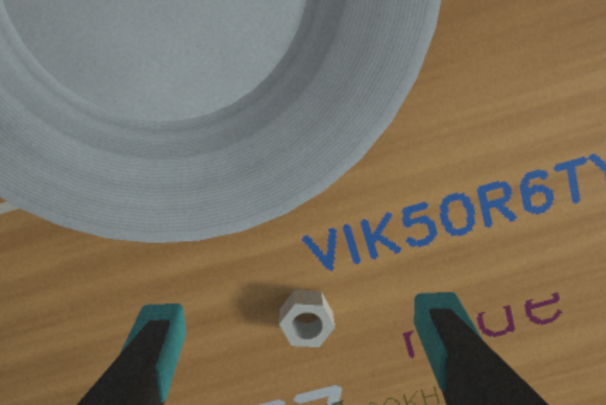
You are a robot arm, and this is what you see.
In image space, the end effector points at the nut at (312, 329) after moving down.
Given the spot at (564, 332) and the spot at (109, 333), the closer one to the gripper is the spot at (109, 333).
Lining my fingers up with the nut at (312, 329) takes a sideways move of 0.006 meters to the right.
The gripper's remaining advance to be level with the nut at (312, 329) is 0.061 meters.
